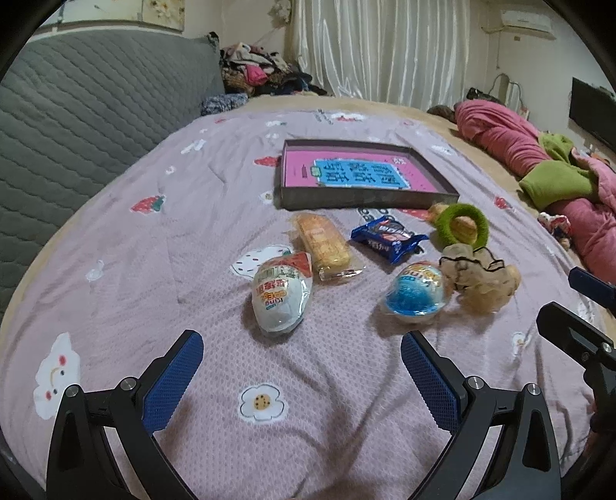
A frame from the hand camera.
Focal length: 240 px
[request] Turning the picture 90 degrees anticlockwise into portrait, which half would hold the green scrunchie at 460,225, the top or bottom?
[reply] Top.
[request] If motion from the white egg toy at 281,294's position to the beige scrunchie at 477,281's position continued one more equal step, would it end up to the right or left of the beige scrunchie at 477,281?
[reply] Right.
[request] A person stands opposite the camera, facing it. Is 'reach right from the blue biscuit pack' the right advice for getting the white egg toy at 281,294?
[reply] Yes.
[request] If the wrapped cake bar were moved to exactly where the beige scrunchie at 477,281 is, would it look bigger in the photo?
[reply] Yes.
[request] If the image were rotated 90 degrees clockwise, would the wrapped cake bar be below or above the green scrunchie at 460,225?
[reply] Above.
